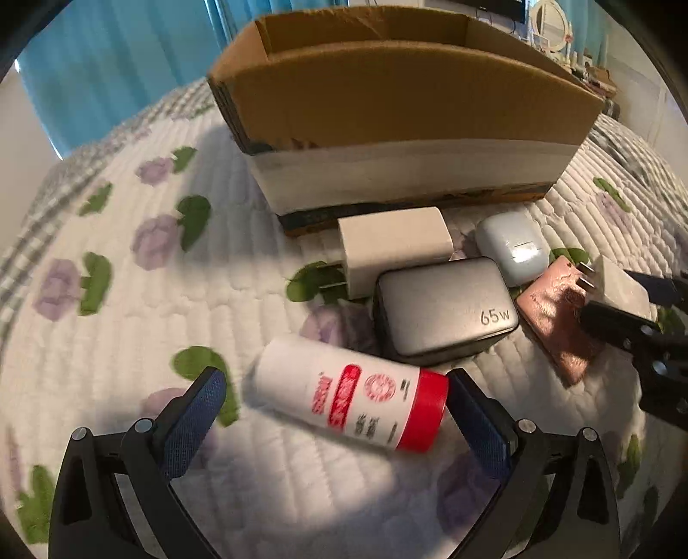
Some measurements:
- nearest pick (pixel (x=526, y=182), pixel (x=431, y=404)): Pixel (x=431, y=404).
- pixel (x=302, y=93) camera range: 7cm.
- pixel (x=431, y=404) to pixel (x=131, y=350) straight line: 15cm.
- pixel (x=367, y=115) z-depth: 8cm.
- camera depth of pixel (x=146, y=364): 11cm.
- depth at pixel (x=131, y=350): 11cm.
